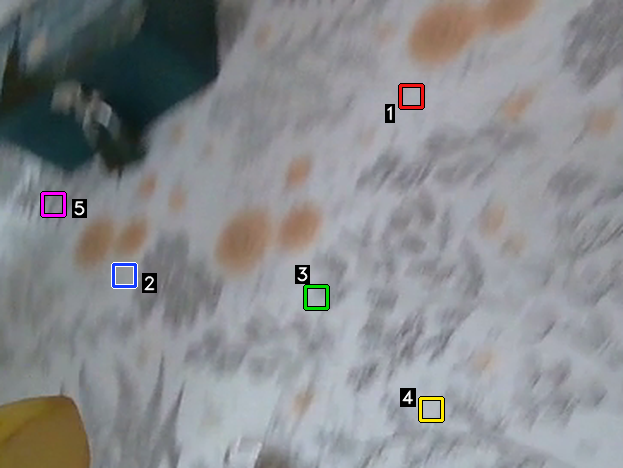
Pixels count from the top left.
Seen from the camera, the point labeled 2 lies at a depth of 474 mm.
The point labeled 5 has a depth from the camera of 563 mm.
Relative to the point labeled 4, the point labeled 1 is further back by 75 mm.
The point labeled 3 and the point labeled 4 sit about 93 mm from each other.
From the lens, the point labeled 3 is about 368 mm away.
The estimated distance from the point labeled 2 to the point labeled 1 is 231 mm.
